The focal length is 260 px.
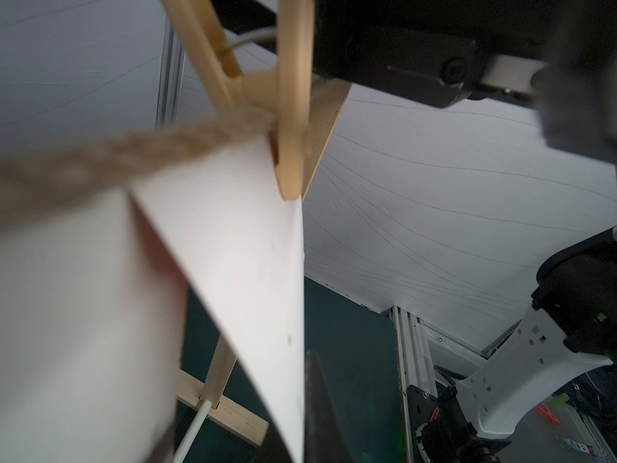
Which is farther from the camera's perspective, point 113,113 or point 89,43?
point 113,113

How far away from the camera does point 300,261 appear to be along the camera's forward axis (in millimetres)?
88

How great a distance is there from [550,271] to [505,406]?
181mm

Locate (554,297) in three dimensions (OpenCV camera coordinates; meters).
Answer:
(0.282, 0.070, 0.306)

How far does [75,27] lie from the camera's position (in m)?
0.35

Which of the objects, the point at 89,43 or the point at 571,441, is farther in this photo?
the point at 571,441

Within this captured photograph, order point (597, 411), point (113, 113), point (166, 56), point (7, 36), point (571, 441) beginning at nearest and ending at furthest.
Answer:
point (7, 36)
point (113, 113)
point (166, 56)
point (571, 441)
point (597, 411)

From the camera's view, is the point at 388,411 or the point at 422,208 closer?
the point at 388,411

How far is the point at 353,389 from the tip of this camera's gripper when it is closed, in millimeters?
470

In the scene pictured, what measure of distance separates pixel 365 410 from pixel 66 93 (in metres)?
0.70

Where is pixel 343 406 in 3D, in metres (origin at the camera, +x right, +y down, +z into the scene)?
(0.060, 0.288, 0.466)

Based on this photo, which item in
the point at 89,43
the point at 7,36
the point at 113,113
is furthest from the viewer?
the point at 113,113

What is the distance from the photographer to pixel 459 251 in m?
0.61

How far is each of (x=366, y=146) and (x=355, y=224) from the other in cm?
17.8

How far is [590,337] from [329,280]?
0.52 metres

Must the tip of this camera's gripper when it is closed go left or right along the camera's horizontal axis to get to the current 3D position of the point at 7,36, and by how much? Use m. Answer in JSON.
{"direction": "left", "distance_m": 0.357}

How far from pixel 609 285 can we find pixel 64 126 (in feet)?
2.43

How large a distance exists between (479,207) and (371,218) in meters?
0.22

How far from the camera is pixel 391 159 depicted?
0.55 metres

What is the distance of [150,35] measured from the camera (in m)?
0.47

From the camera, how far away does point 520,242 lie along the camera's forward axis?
57.5 cm

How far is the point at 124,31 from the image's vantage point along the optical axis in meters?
0.42

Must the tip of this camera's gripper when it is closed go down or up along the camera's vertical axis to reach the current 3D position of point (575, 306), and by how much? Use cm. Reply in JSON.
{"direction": "down", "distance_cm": 2.8}

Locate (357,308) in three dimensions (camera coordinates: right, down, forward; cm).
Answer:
(12.1, 18.1, 65.9)

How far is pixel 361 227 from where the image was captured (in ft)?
2.11

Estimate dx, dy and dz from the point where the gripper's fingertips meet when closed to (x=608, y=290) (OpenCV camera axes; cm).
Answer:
(30.3, 0.7, 17.1)

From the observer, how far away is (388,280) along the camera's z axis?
697 mm
